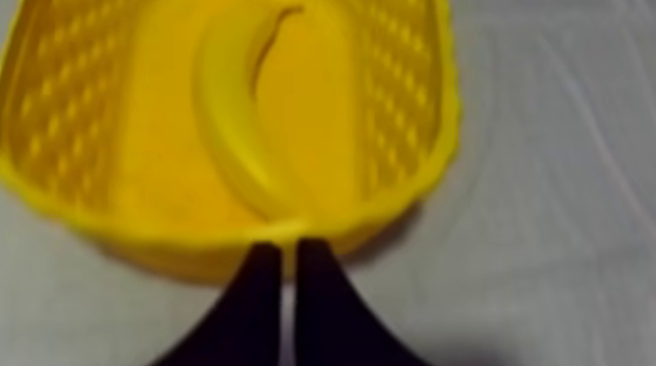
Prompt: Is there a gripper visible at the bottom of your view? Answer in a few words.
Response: Yes, a dark gripper.

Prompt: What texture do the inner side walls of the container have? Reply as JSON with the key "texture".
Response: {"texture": "rows of small bumps or holes"}

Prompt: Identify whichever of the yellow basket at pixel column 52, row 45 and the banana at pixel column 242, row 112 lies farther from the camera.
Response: banana

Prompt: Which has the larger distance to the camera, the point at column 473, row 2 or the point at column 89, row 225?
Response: point at column 473, row 2

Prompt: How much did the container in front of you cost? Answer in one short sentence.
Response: I can't tell its price from the photo.

